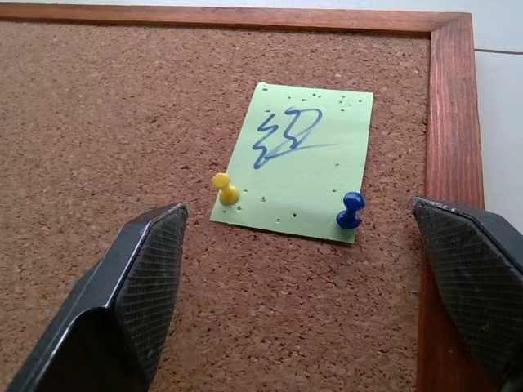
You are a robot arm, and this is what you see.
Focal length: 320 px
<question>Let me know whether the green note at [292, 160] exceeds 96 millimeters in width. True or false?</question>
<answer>False.</answer>
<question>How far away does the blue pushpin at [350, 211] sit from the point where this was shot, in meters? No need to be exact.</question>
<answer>0.10 meters.</answer>
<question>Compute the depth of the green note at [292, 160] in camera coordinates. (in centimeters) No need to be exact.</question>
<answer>13 centimeters.</answer>
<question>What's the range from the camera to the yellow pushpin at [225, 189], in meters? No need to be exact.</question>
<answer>0.12 meters.</answer>
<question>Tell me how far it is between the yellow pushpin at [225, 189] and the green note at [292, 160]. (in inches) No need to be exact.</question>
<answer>1 inch.</answer>
